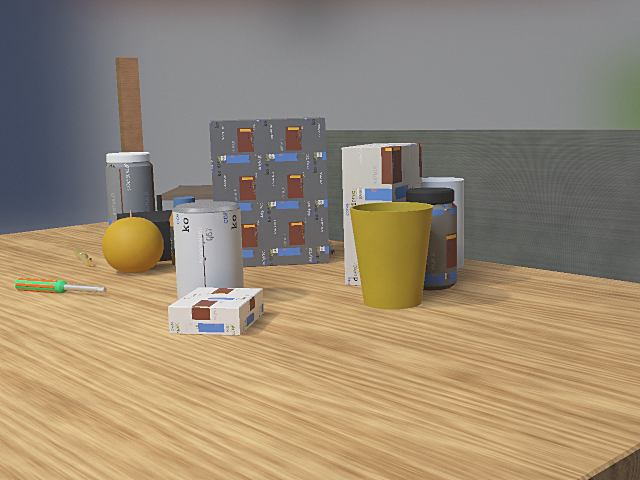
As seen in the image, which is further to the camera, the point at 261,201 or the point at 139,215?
the point at 139,215

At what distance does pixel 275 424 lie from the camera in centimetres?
56.7

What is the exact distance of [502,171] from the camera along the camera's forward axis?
144.1cm

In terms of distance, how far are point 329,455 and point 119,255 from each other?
0.641 m

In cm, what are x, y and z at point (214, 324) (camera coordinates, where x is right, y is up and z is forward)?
(-10.0, -8.0, 79.6)

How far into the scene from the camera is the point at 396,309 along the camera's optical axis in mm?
879

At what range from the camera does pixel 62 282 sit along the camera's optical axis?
1003 millimetres

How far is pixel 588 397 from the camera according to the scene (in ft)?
1.971

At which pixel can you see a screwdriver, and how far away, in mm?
(53, 286), 1001 mm

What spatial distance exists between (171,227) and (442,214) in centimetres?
40.9

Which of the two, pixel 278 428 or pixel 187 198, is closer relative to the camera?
pixel 278 428

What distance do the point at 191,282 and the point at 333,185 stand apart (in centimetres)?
89.3

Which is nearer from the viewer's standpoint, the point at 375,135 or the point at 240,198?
the point at 240,198

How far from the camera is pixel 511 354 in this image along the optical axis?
0.709 m

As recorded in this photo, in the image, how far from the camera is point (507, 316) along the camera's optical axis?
83.6 centimetres

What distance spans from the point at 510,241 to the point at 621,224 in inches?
8.23

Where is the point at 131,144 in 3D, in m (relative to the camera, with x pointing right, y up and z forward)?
(-0.767, 0.389, 3.403)

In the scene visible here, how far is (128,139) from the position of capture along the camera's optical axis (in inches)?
133.54
